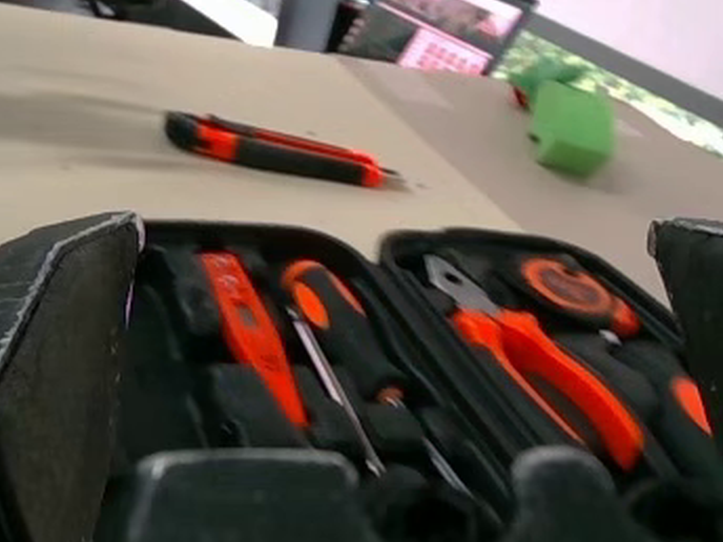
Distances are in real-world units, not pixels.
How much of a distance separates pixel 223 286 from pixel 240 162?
17.0cm

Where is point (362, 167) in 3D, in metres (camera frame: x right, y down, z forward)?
(0.001, -0.064, 0.511)

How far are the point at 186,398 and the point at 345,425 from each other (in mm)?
56

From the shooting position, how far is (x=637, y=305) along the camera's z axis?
418 millimetres

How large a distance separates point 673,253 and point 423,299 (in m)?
0.255

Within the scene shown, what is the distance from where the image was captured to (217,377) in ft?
0.931

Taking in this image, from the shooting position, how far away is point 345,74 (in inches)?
28.31

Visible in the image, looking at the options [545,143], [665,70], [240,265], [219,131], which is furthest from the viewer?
[665,70]

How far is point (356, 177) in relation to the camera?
0.510 m

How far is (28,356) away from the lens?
66 millimetres

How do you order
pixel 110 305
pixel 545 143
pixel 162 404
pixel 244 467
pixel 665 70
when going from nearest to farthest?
pixel 244 467, pixel 110 305, pixel 162 404, pixel 545 143, pixel 665 70

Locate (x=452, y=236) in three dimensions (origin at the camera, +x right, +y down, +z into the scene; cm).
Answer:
(4.6, -1.8, 41.6)

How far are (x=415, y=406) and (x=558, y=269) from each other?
0.145m

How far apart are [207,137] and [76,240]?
405 millimetres

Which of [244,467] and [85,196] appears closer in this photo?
[244,467]

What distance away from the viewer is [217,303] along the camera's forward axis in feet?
1.051

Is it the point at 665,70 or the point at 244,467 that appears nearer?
the point at 244,467

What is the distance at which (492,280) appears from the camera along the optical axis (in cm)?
40.4

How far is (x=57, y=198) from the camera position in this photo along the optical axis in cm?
39.3

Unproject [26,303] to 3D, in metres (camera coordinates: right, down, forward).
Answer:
(-0.027, 0.003, 0.068)

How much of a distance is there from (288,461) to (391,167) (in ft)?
1.655

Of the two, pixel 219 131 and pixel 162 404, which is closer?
pixel 162 404

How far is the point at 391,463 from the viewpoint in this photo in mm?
277
